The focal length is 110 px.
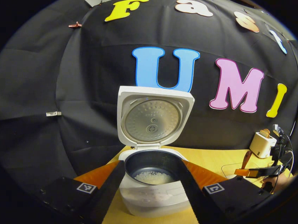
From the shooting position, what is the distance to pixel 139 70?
53.9 cm

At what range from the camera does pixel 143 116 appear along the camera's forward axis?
0.36 meters

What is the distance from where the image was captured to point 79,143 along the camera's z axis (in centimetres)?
63.2

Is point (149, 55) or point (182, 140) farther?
point (182, 140)

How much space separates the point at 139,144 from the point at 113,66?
19.02 inches

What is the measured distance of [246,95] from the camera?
1.459ft

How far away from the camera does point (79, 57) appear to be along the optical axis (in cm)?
55.0

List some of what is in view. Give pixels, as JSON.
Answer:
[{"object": "black cloth wall", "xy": [33, 87]}]

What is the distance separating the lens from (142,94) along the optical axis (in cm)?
29.8

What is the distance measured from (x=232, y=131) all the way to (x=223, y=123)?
11.3 cm

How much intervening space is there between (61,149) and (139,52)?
80.2 cm

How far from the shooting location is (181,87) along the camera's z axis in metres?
0.53

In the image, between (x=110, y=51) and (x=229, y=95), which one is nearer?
(x=229, y=95)

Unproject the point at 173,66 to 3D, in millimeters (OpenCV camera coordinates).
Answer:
(120, -253, 503)

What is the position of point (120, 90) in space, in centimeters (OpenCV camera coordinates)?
(-7.6, -6.5, 29.1)

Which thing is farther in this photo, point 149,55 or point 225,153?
point 225,153

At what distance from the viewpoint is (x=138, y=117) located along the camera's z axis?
355 mm

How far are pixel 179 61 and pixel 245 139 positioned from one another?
75.2cm
